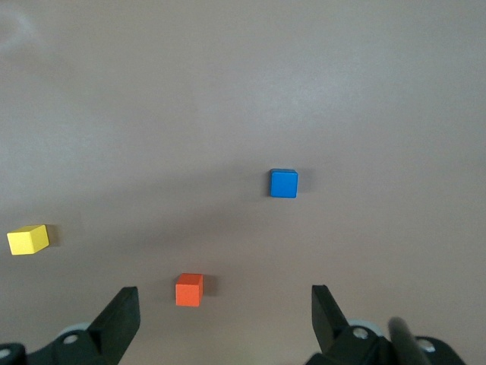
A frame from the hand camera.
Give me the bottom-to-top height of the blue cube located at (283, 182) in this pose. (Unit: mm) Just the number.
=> 47
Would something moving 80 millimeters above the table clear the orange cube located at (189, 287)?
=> Yes
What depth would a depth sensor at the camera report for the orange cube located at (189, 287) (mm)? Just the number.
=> 612
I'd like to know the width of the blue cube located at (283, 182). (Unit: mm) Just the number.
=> 50
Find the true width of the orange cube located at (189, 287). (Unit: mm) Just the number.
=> 55
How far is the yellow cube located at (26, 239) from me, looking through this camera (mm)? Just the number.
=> 604
